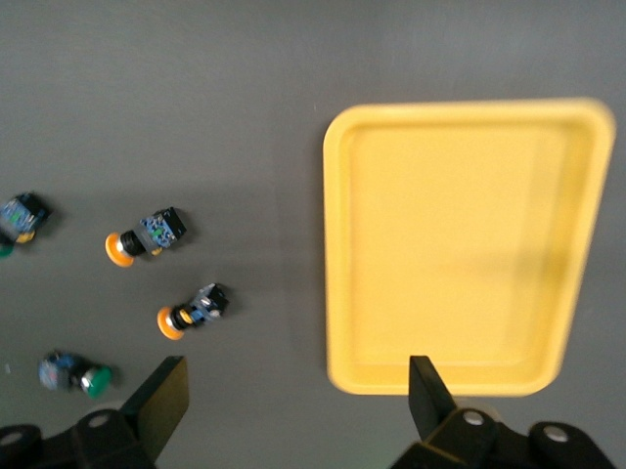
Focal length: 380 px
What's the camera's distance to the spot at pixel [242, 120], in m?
0.381 metres or so.

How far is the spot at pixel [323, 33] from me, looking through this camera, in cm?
Around 34.9 centimetres.

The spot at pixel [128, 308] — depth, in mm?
469 millimetres from the camera.

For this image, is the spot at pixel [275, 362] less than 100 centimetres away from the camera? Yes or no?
Yes.

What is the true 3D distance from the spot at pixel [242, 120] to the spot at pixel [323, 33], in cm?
Straight line: 11.3 centimetres.

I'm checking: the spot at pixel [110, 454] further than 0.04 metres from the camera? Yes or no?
Yes.

